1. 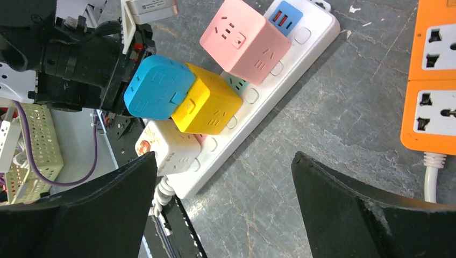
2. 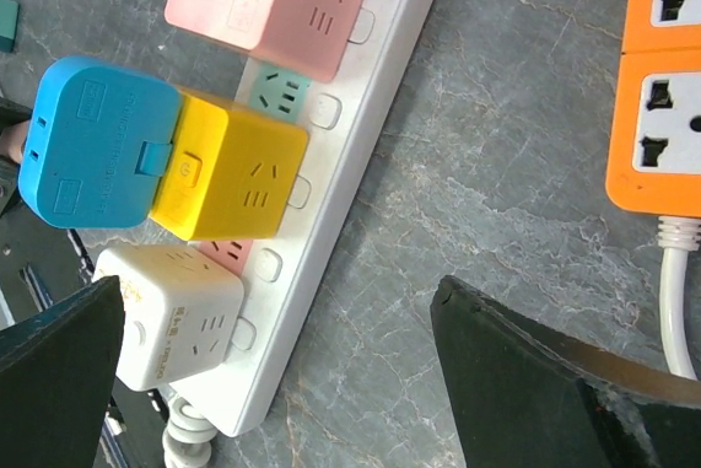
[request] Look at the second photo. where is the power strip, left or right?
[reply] left
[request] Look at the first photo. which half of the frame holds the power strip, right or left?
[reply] right
